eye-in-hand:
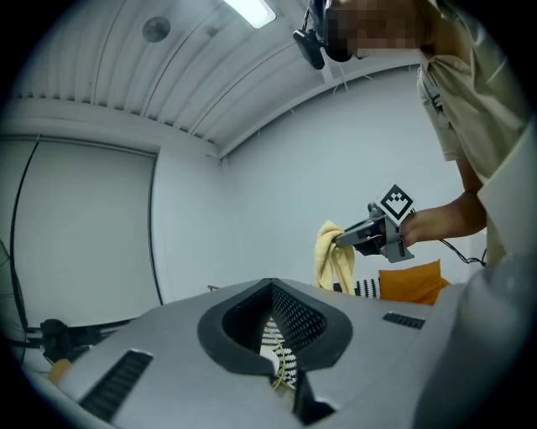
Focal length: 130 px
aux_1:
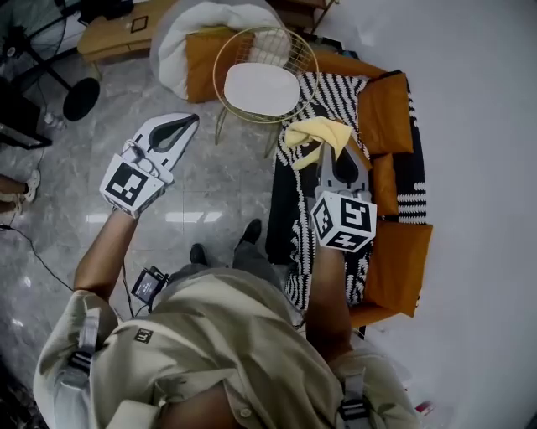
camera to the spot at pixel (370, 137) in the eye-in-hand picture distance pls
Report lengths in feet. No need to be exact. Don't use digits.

Three feet

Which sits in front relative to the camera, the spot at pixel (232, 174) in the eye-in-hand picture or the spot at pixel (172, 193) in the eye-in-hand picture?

The spot at pixel (172, 193) in the eye-in-hand picture

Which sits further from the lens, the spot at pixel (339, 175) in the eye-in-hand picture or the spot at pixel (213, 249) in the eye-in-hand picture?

The spot at pixel (213, 249) in the eye-in-hand picture

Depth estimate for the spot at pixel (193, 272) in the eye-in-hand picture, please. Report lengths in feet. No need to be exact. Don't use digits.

Four feet

